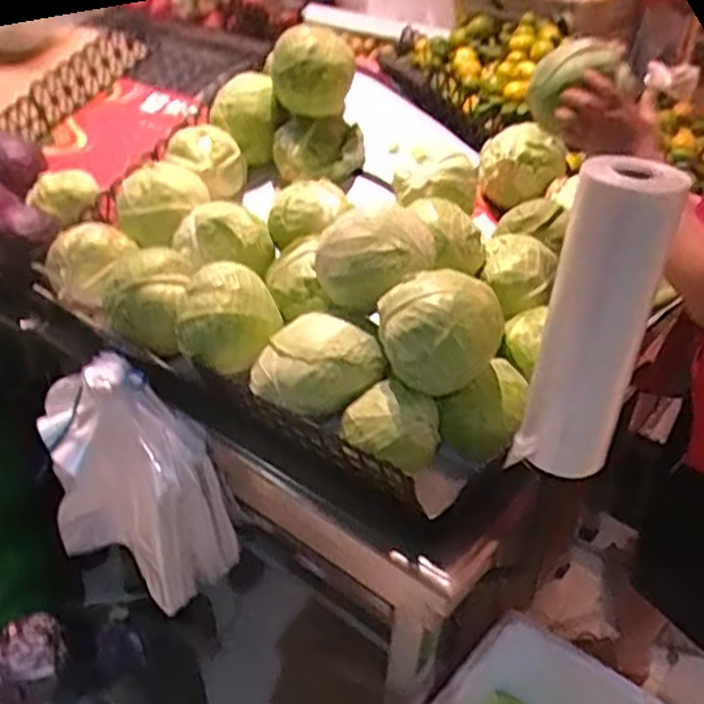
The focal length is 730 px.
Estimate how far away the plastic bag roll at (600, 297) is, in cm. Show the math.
Opposite edges: (640, 158), (559, 478)
Physical span ~ 34.5 cm
Apparent span = sqrt((640 - 559)**2 + (478 - 158)**2) = 330 px
Depth = focal length * physical span / apparent span = 730 * 34.5 / 330 = 76.3 cm
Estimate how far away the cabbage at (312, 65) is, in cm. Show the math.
Opposite edges: (312, 25), (312, 118)
Physical span ~ 15.2 cm
Apparent span = 118 - 25 = 93 px
Depth = focal length * physical span / apparent span = 730 * 15.2 / 93 = 119.3 cm
